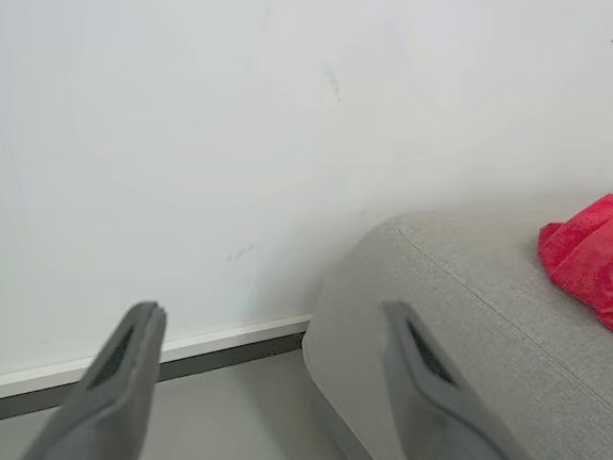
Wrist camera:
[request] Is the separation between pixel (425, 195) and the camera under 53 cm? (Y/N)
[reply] N
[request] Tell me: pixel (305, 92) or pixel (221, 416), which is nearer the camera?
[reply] pixel (305, 92)
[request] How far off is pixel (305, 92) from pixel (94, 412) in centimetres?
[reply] about 52.6 cm
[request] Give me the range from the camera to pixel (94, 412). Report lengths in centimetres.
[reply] about 7.7 cm
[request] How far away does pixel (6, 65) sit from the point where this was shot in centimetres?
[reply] about 38.1 cm
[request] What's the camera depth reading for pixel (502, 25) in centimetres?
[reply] about 69.7 cm
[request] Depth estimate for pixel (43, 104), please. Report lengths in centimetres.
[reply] about 41.3 cm
